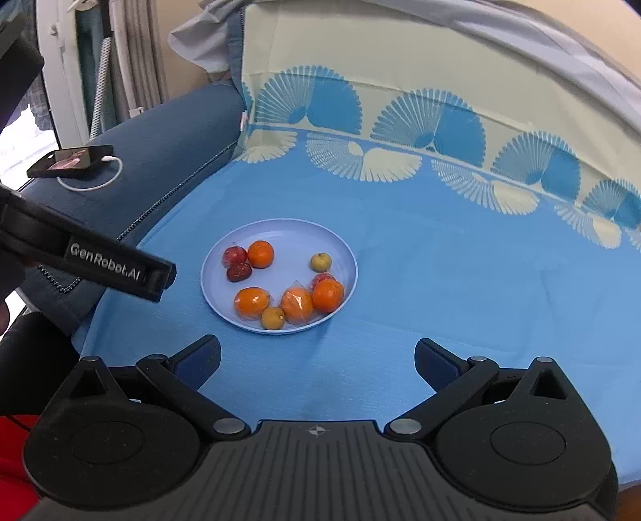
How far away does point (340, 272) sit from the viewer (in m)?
0.390

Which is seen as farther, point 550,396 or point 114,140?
point 114,140

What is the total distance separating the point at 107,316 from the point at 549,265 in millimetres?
695

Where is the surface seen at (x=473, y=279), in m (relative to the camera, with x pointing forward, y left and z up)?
(0.398, -0.226, -0.016)

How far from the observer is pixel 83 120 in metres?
0.723

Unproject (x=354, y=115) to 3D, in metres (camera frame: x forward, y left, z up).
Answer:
(0.637, -0.084, 0.359)

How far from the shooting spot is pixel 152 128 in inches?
17.74

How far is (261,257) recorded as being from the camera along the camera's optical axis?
1.282 ft

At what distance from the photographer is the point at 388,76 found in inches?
22.23

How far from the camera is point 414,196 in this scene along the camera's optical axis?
547mm

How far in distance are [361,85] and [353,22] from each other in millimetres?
163

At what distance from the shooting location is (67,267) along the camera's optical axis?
8.4 centimetres

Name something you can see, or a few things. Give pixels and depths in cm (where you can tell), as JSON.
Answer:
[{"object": "plate", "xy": [289, 237], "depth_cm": 43.8}, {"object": "window", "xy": [24, 132]}]

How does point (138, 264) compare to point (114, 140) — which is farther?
point (114, 140)

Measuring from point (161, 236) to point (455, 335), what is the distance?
1.471 feet

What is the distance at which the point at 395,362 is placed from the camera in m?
0.309

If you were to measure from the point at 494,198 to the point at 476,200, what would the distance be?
0.184ft

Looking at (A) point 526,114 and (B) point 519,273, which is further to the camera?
(A) point 526,114
